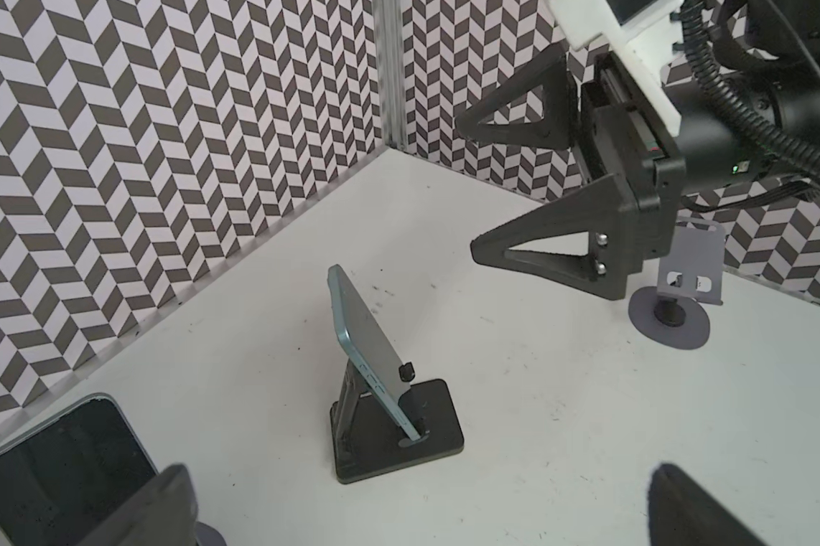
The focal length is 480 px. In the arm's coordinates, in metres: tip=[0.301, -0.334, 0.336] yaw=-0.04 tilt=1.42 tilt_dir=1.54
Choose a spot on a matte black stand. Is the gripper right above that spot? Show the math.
Matte black stand: pixel (375, 449)
Where the gripper would land: below the image
Error right in the image ≈ -0.042 m
Error up in the image ≈ 0.185 m
Image right, in the arm's axes = (cos(yaw), sin(yaw)) = (cos(-0.04), sin(-0.04)) = (0.999, -0.040)
Image up, in the arm's axes = (-sin(yaw), cos(yaw)) = (0.040, 0.999)
Move = error right * image right + error up * image up = -0.042 * (0.999, -0.040) + 0.185 * (0.040, 0.999) = (-0.035, 0.186) m
Target = tip + move = (0.301, -0.334) + (-0.035, 0.186) = (0.266, -0.148) m
Distance to move = sqrt((-0.035)^2 + 0.186^2) = 0.189 m
Lined up (within 0.02 m)? 0.189 >= 0.02, so no
